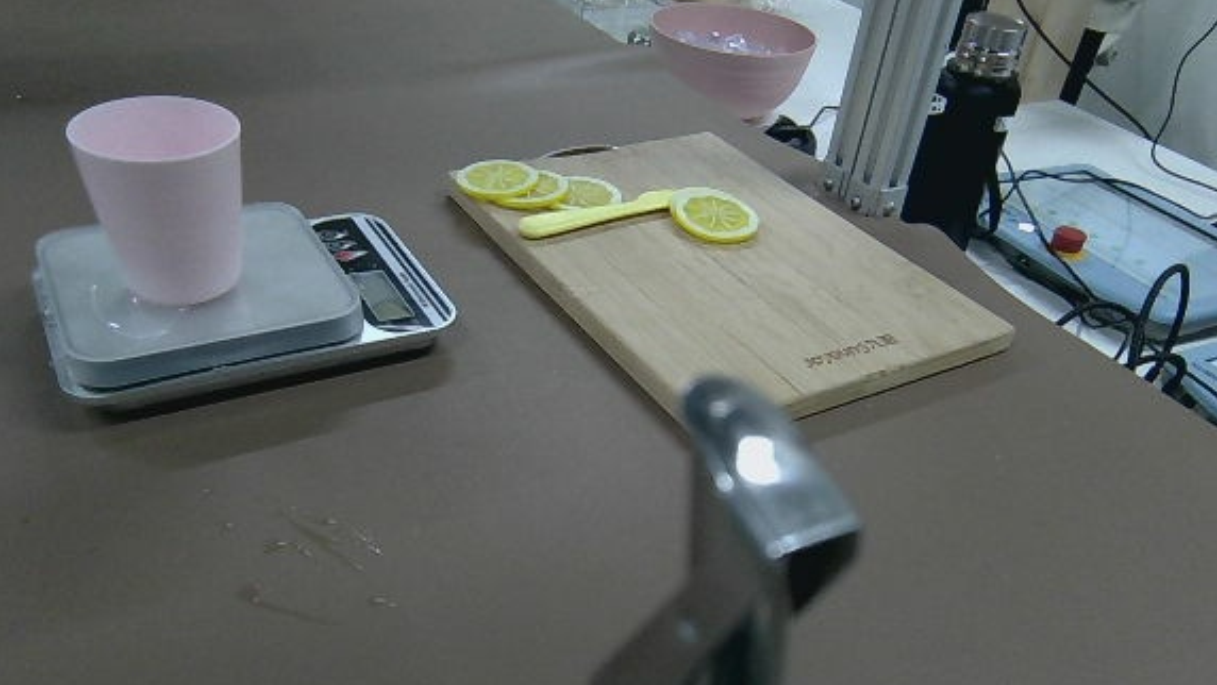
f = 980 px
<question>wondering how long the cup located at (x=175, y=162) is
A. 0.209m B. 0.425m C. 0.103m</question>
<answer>C.</answer>
